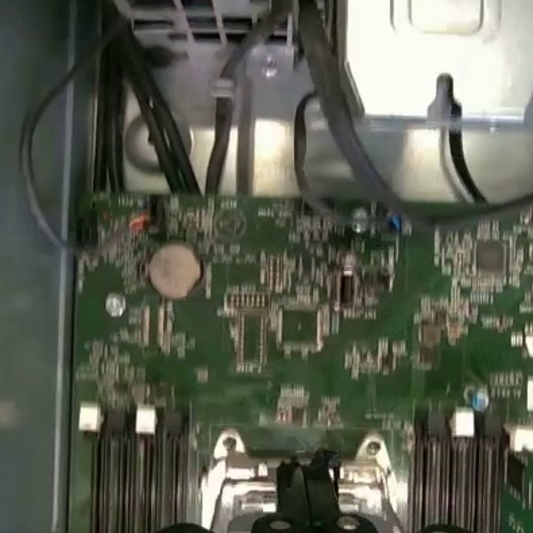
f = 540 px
For the silver drive cage at (441,27) to have a smaller x coordinate than the round coin battery at (177,270), which way must the x-axis increase across the image: right or left?
A) left
B) right
A

From the viewpoint of someone facing the lens, which side is the silver drive cage at (441,27) on when compared to the round coin battery at (177,270), right or left?
A) left
B) right
A

